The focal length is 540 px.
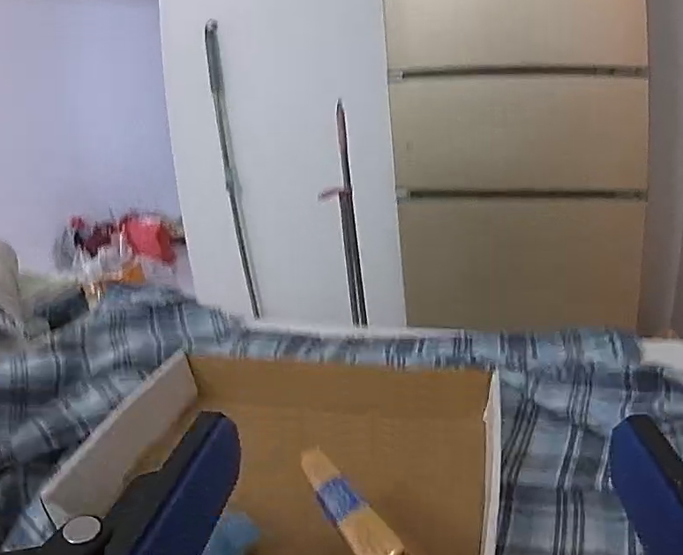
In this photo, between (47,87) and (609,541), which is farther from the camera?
(47,87)

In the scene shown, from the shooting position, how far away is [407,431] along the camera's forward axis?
359 millimetres

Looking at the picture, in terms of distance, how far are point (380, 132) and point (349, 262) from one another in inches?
17.56

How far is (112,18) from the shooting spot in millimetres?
2967

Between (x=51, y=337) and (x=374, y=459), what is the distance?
31.6cm

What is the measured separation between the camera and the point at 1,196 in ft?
8.117

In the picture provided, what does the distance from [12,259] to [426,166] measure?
0.792m

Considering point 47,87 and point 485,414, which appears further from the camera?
point 47,87

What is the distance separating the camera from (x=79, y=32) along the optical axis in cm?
277.0

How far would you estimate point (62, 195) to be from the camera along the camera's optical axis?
2.863m

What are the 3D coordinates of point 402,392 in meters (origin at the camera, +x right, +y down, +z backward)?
(0.042, 0.080, -0.371)

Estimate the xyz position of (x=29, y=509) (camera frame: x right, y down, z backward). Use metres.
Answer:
(-0.206, 0.146, -0.284)

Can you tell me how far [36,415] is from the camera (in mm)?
384

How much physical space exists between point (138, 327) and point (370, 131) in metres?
1.235

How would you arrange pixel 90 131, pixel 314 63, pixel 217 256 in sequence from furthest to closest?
pixel 90 131, pixel 217 256, pixel 314 63

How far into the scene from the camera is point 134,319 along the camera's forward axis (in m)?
0.510

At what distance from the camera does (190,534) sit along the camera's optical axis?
0.288ft

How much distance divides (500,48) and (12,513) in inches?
40.41

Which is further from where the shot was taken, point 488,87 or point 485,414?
point 488,87

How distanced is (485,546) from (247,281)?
70.39 inches

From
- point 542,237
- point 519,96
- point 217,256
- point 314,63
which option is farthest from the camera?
point 217,256

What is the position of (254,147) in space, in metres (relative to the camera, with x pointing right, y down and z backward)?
(-0.295, -0.426, -1.754)

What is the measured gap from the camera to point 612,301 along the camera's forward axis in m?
1.043
